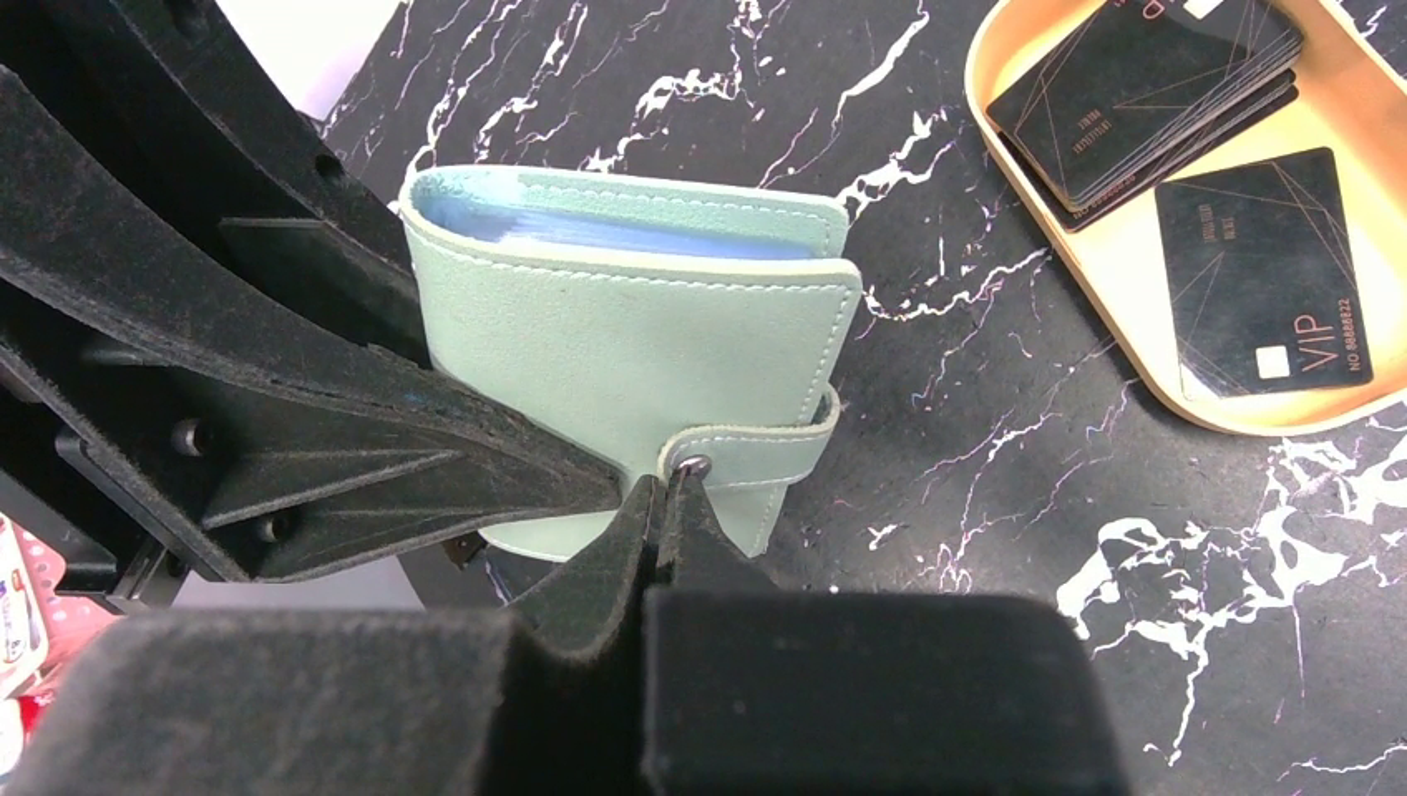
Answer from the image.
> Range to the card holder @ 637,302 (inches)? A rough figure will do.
about 5 in
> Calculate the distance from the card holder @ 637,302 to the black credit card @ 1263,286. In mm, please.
about 256 mm
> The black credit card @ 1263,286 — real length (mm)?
about 84 mm
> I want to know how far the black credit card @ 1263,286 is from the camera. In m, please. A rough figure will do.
about 0.26 m
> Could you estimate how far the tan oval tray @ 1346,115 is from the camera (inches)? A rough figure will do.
about 10 in
